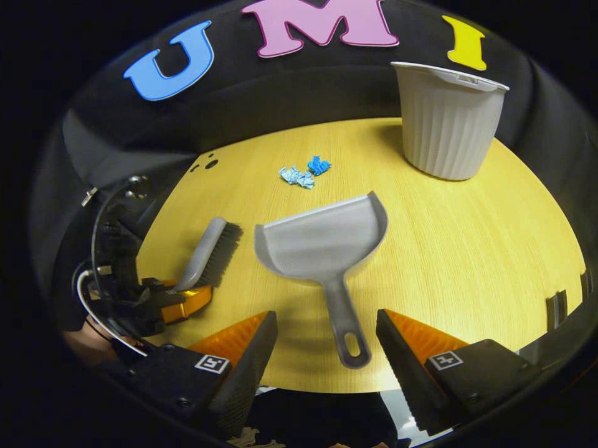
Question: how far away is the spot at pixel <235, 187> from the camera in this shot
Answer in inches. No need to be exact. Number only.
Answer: 19

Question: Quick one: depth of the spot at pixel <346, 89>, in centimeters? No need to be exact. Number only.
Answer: 44

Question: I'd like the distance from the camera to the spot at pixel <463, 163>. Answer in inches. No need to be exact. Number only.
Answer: 10

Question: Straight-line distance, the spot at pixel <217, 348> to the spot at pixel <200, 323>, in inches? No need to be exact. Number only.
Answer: 9

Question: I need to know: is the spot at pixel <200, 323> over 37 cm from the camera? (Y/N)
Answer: N

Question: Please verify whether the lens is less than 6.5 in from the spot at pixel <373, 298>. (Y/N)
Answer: N

